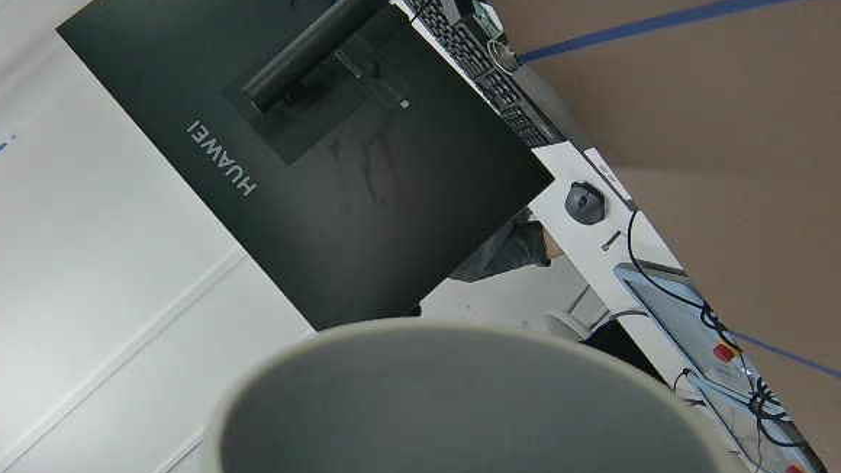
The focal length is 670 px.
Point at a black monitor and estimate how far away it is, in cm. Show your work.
Position in the image: (306, 151)
Edges: (201, 197), (405, 17)
Size in the image = sqrt((405 - 201)^2 + (197 - 17)^2) = 272 px
True size: about 31.5 cm
Depth = focal length * true size / size in the image = 670 * 31.5 / 272 = 77.6 cm
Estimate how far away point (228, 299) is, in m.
2.556
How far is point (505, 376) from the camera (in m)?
0.151
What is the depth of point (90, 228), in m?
2.430
